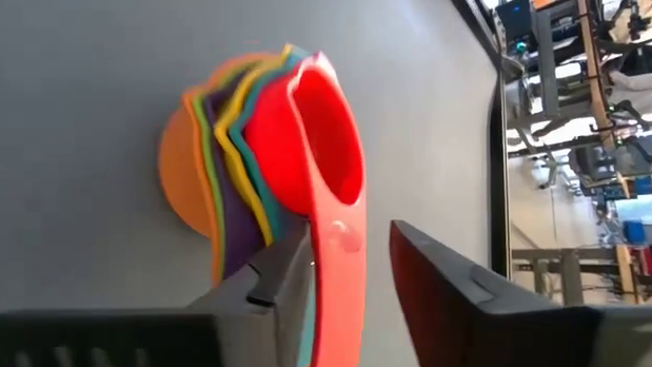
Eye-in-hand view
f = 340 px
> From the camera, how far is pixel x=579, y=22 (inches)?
114.8 inches.
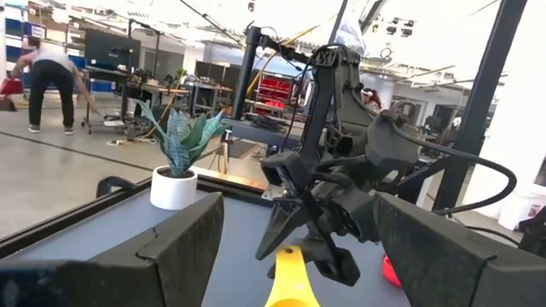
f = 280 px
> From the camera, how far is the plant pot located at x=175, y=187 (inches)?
24.1 inches.
